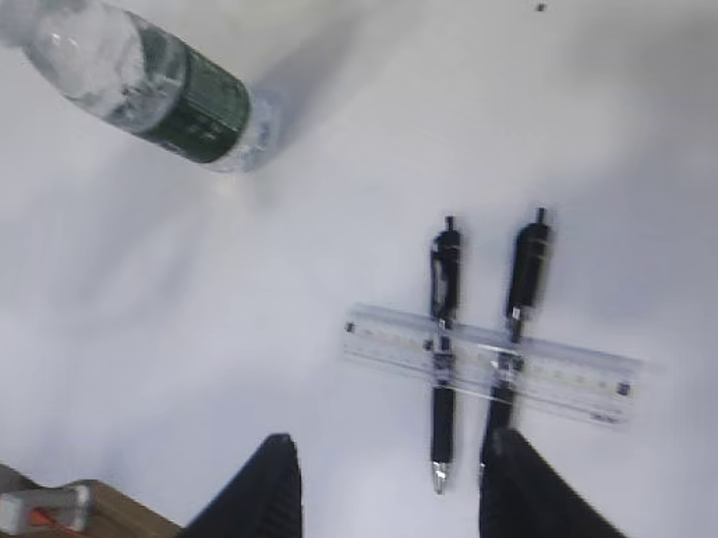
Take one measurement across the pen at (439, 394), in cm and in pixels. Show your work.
True size ≈ 14.6 cm
Endpoints: (436, 492), (447, 218)
Size in the image = sqrt((447 - 436)^2 + (492 - 218)^2) = 274 px
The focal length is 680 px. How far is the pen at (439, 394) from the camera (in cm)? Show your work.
Distance from the camera = focal length * true size / size in the image = 680 * 14.6 / 274 = 36.2 cm
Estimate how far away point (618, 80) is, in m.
0.345
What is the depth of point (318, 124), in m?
0.433
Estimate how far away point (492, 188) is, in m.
0.367
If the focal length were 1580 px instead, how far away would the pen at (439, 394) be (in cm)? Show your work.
Distance from the camera = focal length * true size / size in the image = 1580 * 14.6 / 274 = 84.2 cm
